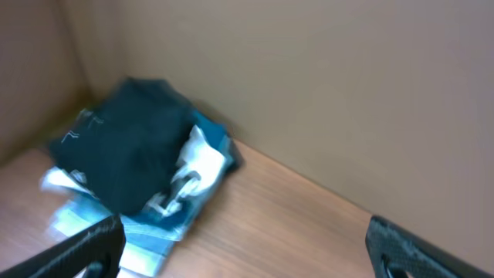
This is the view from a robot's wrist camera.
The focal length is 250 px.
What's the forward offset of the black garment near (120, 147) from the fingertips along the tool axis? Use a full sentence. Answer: For the fingertips to be even with the black garment near (120, 147), the arm must advance 241mm.
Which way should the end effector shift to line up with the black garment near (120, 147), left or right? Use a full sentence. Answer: Relative to the gripper, the black garment near (120, 147) is on the left.
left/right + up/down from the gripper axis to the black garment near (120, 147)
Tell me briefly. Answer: You'd move 180mm to the left and 94mm down.
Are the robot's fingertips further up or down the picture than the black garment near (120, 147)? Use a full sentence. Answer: In the picture, the robot's fingertips appear further down.
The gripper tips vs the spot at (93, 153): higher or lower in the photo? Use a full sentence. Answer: The gripper tips are lower in the photo.
